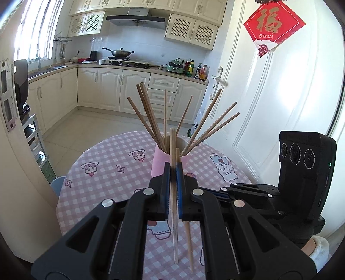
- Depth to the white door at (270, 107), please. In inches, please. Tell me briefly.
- Estimated at 17.4in.
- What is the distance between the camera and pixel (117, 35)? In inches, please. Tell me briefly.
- Looks like 66.7in.
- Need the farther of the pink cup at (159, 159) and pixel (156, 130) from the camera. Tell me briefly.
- Looks like the pink cup at (159, 159).
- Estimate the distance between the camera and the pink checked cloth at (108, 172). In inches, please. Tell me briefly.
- The pink checked cloth at (108, 172) sits about 12.1in away.
